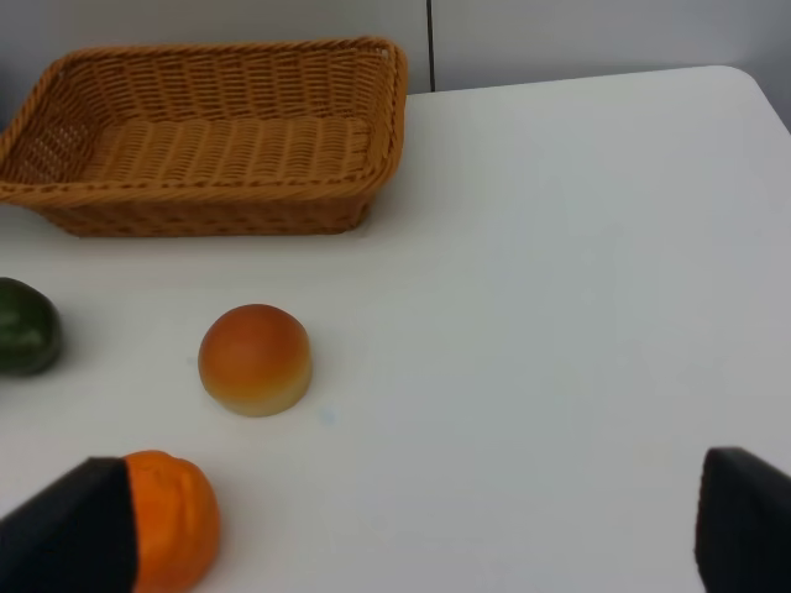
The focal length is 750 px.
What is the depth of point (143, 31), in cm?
65.1
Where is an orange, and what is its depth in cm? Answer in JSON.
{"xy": [172, 519], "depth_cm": 34.5}
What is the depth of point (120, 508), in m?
0.106
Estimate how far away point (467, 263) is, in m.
0.521
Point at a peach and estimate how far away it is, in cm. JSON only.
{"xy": [255, 357], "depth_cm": 41.9}
